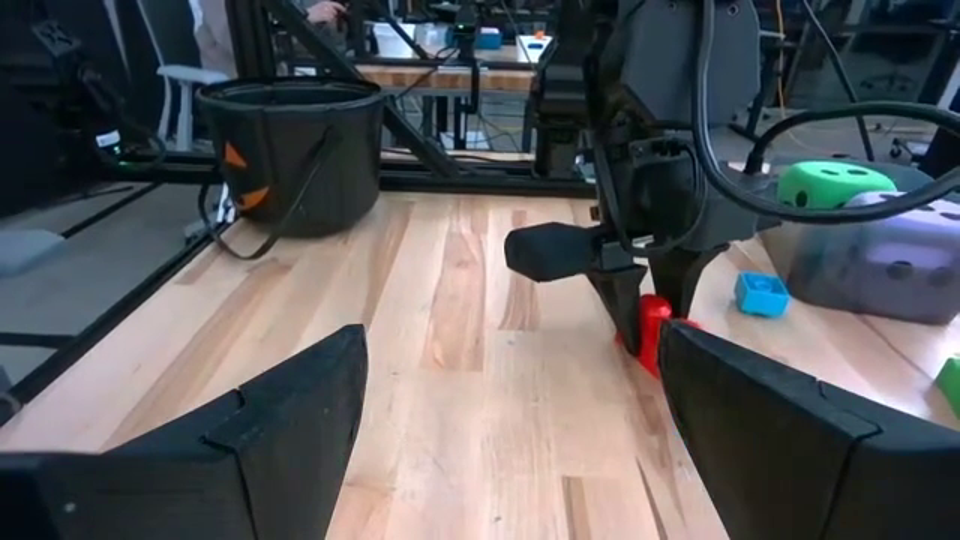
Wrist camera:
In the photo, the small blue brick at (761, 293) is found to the right of the gripper.
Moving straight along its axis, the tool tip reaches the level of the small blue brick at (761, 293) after 26 centimeters.
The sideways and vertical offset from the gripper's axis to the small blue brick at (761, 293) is 22 centimeters to the right and 10 centimeters down.
